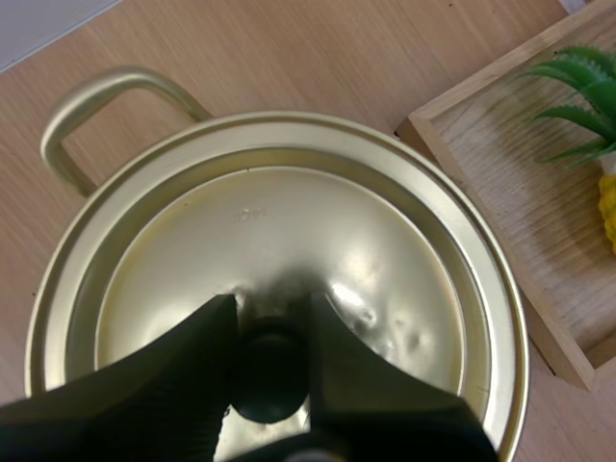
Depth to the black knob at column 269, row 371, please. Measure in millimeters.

114 mm

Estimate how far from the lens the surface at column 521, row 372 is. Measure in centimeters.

12.9 cm

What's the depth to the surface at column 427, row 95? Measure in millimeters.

212 mm

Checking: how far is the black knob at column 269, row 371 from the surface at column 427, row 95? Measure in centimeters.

17.3 cm

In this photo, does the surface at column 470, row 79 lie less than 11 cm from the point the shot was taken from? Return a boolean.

False

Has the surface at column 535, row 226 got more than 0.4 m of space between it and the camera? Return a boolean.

False

